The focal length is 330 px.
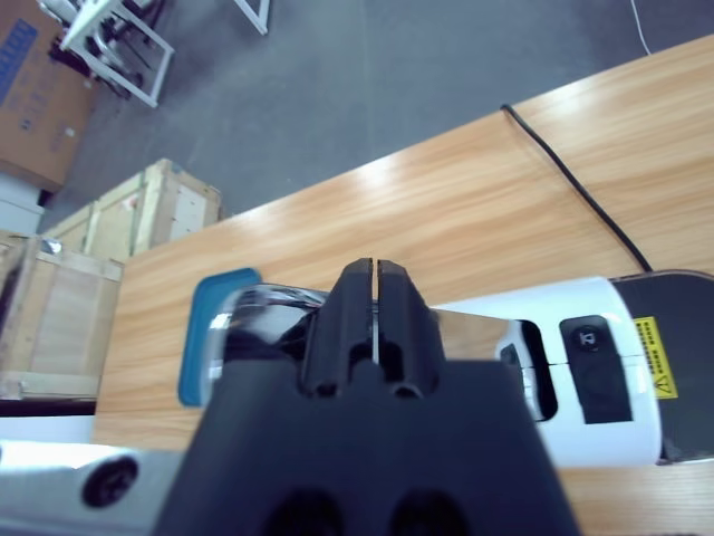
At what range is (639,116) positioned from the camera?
37.5cm

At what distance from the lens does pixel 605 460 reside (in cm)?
16.0

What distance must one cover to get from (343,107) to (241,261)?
1.472m

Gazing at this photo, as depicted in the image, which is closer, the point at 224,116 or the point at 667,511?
the point at 667,511

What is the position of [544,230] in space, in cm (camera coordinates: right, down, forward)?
(20.9, -6.2, 38.8)

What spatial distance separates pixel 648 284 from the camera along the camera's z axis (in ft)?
0.631

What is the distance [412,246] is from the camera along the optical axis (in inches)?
18.15

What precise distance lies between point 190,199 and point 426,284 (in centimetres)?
126.8

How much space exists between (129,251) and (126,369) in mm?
715

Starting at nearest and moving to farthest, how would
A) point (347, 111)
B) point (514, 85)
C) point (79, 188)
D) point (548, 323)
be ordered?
point (548, 323) → point (514, 85) → point (347, 111) → point (79, 188)

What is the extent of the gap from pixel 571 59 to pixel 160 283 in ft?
5.242

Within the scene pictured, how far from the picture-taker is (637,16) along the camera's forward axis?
117.0cm

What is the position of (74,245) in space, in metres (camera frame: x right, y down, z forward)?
(-1.324, -0.174, 1.482)

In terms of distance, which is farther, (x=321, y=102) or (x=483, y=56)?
(x=321, y=102)

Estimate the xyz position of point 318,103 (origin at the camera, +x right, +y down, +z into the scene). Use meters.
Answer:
(-0.270, -1.019, 1.872)

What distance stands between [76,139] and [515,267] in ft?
16.272

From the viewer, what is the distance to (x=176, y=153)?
246.8 centimetres

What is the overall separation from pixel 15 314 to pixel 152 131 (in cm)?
260.5

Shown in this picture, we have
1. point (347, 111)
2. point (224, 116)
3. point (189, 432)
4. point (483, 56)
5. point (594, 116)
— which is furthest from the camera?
point (224, 116)

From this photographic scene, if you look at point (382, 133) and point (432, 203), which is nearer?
point (432, 203)

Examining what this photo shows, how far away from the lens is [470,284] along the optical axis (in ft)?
1.343

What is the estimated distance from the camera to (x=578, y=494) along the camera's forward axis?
1.001 feet

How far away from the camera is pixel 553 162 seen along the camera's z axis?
0.406 meters
